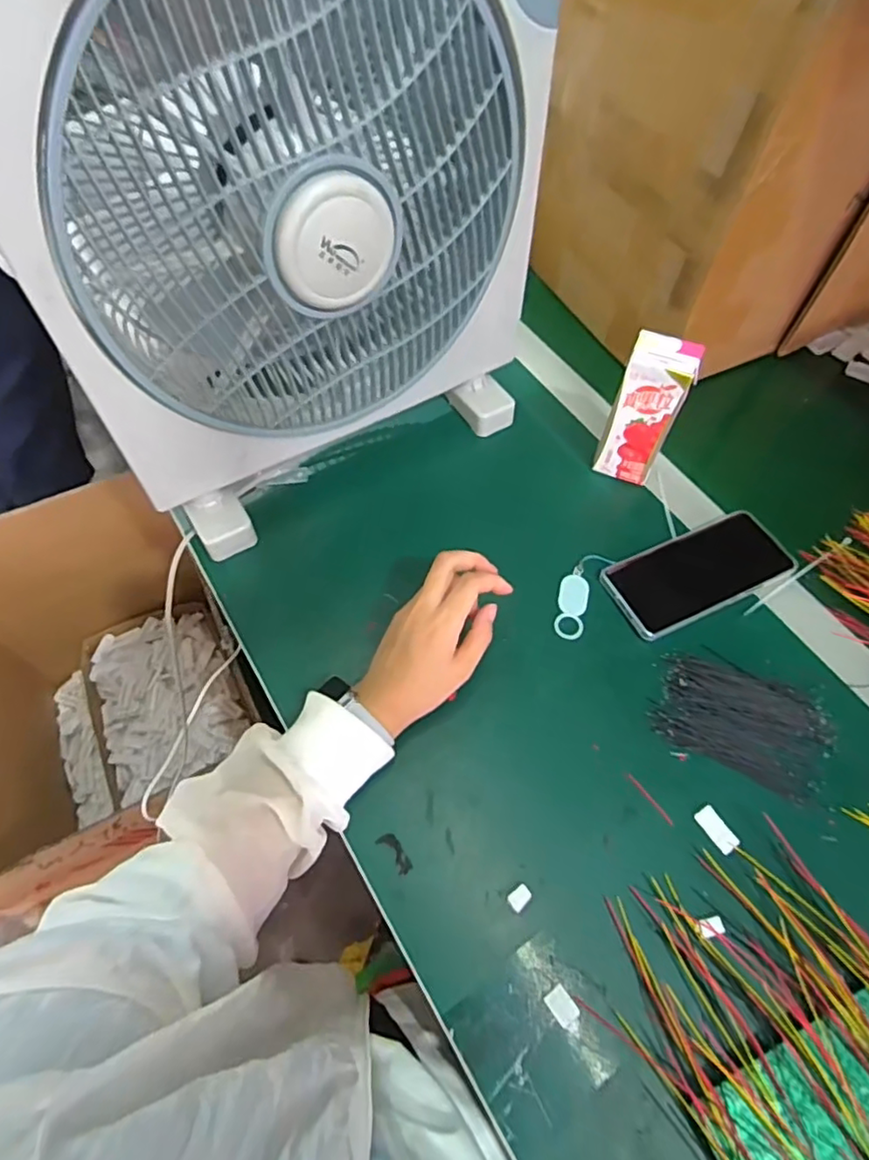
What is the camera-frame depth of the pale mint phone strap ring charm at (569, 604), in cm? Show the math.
Edges: (578, 567), (566, 641)
True size parallel to the image plane ~ 6.4 cm
Size in the image = sqrt((578 - 566)**2 + (641 - 567)**2) = 75 px
Focal length ~ 620 px
Depth = focal length * true size / size in the image = 620 * 6.4 / 75 = 52.9 cm
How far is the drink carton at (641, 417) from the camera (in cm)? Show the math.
Edges: (673, 336), (622, 481)
True size parallel to the image plane ~ 13.6 cm
Size in the image = sqrt((673 - 622)**2 + (481 - 336)**2) = 154 px
Depth = focal length * true size / size in the image = 620 * 13.6 / 154 = 54.8 cm
